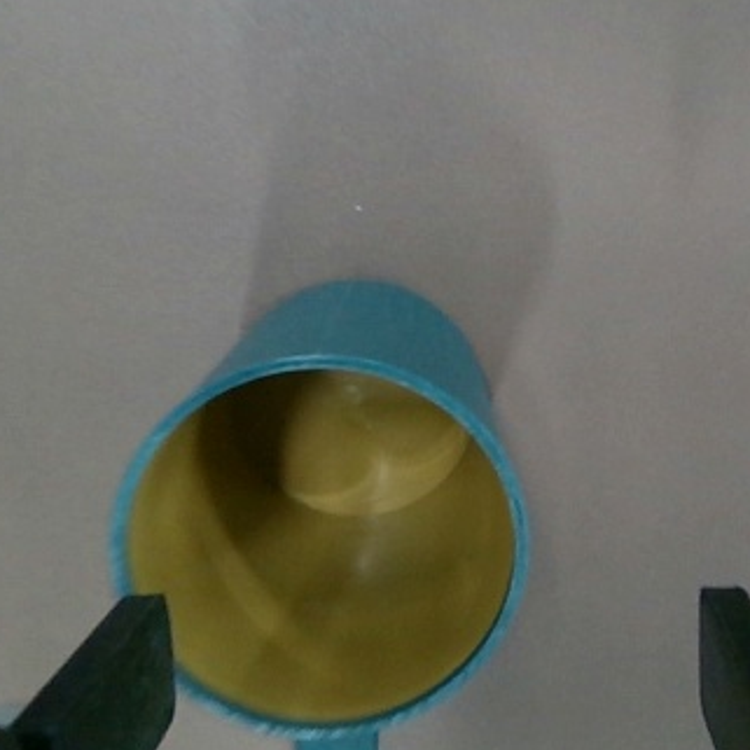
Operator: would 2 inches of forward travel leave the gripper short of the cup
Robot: Yep
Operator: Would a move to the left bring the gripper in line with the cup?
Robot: Yep
